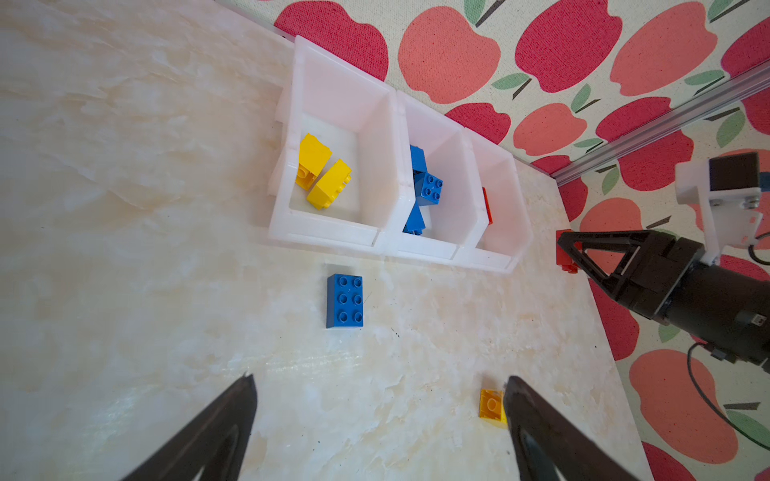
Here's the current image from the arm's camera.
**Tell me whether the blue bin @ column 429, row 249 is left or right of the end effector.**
Right

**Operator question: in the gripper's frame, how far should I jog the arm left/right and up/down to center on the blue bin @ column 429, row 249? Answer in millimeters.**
Right: 64mm; down: 74mm

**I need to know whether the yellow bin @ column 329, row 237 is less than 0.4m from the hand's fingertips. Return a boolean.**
True

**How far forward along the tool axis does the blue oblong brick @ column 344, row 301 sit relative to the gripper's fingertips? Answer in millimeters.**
149mm

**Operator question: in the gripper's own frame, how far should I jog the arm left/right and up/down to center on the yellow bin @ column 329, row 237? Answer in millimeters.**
Left: 46mm; down: 32mm

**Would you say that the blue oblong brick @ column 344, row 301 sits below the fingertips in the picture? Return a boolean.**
False

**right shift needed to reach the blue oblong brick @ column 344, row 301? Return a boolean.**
False

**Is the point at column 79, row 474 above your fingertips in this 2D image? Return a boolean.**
False

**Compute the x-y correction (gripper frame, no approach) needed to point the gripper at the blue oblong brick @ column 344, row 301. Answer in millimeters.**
Left: 33mm; down: 86mm

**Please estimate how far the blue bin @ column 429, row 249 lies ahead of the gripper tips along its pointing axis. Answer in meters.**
0.223m

